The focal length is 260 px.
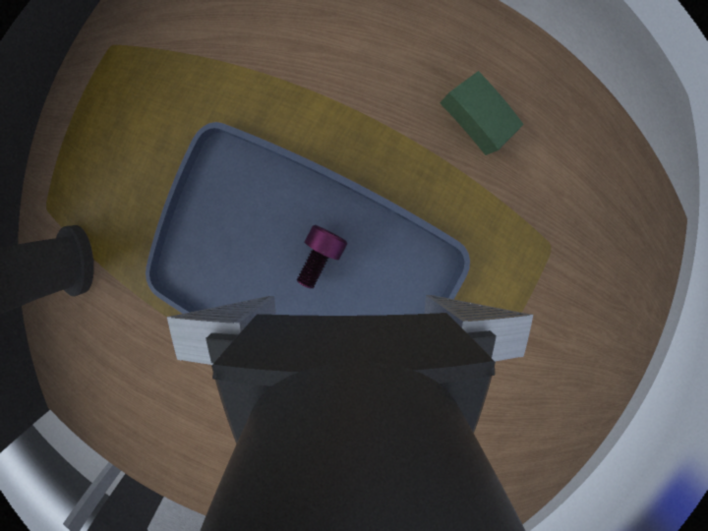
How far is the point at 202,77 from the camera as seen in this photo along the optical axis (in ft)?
0.59

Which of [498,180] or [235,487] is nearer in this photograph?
[235,487]

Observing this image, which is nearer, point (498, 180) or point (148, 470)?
point (498, 180)

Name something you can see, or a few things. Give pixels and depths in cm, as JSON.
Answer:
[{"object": "block", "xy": [482, 113], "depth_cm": 17.8}, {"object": "bolt", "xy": [318, 260], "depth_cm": 19.3}, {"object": "tray", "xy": [265, 223], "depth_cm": 20.7}]

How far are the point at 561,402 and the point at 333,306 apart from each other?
15.36 inches

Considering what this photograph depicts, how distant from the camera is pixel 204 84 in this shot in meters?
0.18

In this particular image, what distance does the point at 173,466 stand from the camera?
0.860ft

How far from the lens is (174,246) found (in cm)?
20.5

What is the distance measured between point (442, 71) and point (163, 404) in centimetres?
49.7

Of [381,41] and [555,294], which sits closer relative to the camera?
[381,41]

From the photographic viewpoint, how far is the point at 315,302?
0.22 meters

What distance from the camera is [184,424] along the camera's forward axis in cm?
24.5

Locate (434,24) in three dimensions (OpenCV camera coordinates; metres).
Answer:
(0.084, -0.255, 0.181)

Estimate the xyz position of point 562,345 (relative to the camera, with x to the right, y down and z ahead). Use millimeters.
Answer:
(274, 105, 253)

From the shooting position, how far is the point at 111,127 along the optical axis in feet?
0.58

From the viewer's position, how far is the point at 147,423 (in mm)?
245

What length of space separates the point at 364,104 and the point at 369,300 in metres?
0.17

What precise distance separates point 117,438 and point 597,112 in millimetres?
925
